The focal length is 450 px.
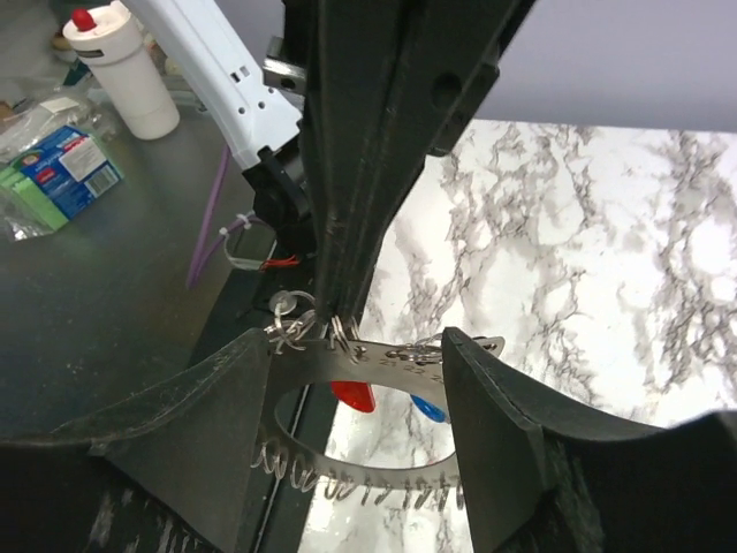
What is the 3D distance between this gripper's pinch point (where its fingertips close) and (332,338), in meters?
0.01

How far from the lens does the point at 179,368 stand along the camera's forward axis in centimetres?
45.6

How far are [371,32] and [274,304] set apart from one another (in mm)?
390

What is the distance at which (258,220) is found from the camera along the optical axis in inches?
22.16

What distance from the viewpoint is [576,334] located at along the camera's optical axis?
1.421ft

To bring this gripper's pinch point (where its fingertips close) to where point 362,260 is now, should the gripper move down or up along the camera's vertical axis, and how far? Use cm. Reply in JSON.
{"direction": "up", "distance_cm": 2.5}

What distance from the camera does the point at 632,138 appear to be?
579 millimetres

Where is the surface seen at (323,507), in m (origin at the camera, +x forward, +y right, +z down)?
(0.370, -0.040, 0.188)

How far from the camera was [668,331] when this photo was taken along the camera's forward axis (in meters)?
0.42

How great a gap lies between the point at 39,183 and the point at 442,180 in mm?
499

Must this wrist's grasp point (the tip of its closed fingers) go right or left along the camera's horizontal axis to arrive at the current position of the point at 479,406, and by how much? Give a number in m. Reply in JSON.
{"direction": "right", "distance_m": 0.028}

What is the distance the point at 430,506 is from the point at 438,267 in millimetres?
238

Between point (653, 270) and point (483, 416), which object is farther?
point (653, 270)

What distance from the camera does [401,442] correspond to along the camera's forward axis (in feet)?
1.29

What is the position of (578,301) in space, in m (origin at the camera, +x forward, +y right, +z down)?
(0.453, 0.209, 0.022)

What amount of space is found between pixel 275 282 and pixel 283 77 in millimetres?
350

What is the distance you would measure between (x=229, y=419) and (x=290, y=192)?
325 millimetres

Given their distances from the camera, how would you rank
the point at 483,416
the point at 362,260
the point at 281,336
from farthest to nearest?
1. the point at 281,336
2. the point at 362,260
3. the point at 483,416

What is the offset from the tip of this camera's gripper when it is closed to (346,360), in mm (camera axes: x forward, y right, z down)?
(18, -3, 10)

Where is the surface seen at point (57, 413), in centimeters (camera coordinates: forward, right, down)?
(44.1, -31.0, 13.2)

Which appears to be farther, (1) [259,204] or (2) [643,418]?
(1) [259,204]

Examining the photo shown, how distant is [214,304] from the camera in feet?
1.62

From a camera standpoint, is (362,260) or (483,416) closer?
(483,416)

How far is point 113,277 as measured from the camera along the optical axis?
0.54 meters

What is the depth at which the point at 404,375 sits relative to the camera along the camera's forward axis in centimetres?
17.0

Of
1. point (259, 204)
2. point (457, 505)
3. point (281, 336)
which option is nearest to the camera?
point (281, 336)

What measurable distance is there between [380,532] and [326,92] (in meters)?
0.34
